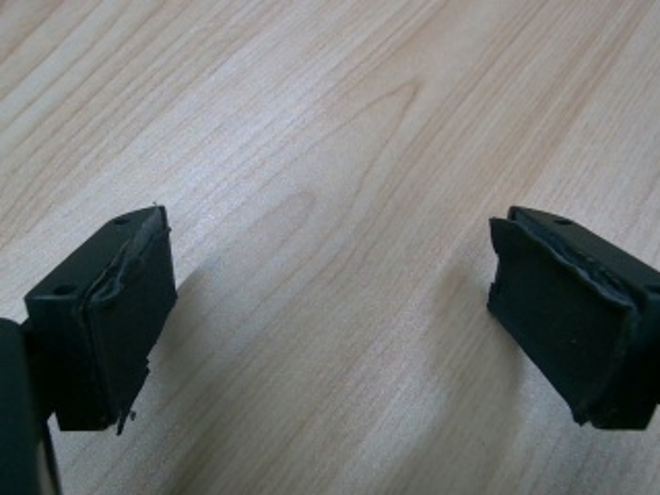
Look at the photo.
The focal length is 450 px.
Operator: Estimate the camera's range to the point at column 617, row 293.
Robot: 67 mm
Operator: Camera distance of the point at column 157, row 374?
Robot: 93 mm
Operator: Need depth of the point at column 29, row 351 from the camera.
Robot: 61 mm
Operator: Of the point at column 496, row 54 and the point at column 514, row 265, is the latter farther from the camera? Answer yes or no.
Robot: no
Operator: Where along the depth axis is the point at column 512, row 302, counting from the camera?
Robot: 88 mm
Operator: Need depth of the point at column 108, row 380 from the camera.
Robot: 64 mm
